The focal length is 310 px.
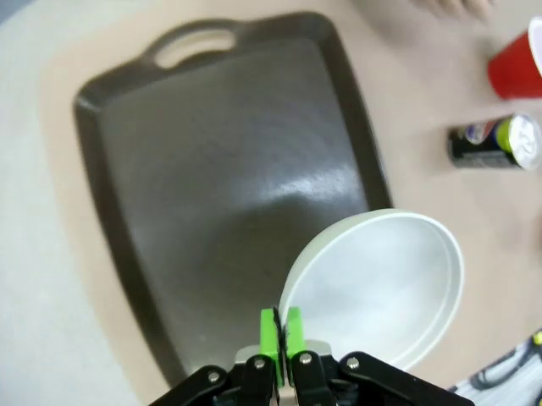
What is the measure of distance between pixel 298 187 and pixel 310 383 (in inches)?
9.25

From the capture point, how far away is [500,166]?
0.236 m

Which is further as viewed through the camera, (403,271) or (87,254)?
(87,254)

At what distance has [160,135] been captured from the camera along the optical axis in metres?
0.291

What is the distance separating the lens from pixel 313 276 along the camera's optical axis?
150 millimetres

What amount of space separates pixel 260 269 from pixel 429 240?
194 millimetres

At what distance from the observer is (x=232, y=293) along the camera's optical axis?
1.014 feet

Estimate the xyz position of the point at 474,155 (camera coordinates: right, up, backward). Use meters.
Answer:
(0.209, 0.054, -0.263)

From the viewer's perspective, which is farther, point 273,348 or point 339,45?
point 339,45

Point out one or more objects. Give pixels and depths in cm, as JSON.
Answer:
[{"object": "tray", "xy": [220, 161], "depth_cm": 29.7}, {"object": "bowl", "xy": [381, 283], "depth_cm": 15.9}]

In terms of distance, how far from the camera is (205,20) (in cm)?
25.3

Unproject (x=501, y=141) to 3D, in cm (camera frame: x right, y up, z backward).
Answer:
(20.6, 5.9, -21.5)

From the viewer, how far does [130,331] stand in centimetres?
30.6

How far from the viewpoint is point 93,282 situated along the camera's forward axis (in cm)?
30.0

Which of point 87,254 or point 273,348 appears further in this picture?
point 87,254

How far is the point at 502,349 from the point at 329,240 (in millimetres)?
456

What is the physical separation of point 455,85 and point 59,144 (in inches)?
18.45

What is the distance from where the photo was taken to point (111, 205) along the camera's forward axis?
288 millimetres
